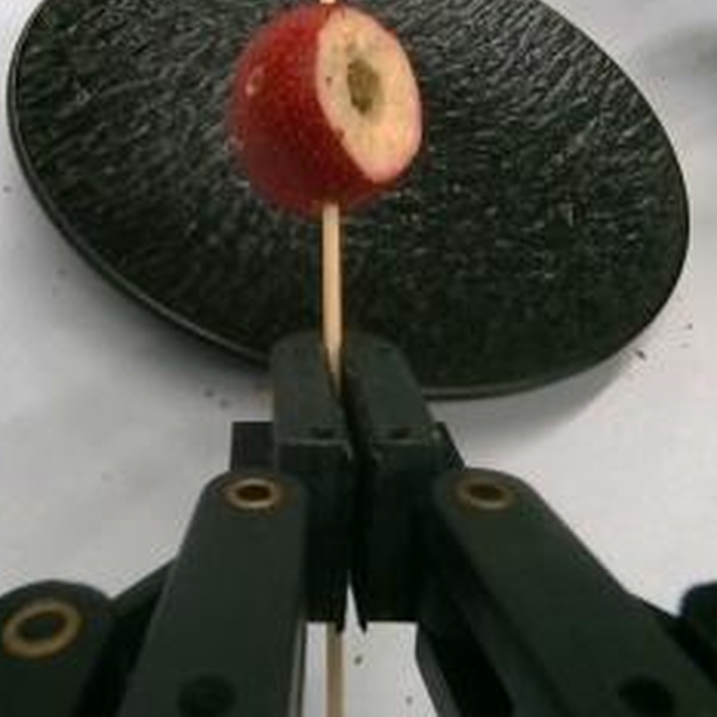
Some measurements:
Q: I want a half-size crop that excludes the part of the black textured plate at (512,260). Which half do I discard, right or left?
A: right
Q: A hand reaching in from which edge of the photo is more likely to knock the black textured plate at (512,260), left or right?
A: right
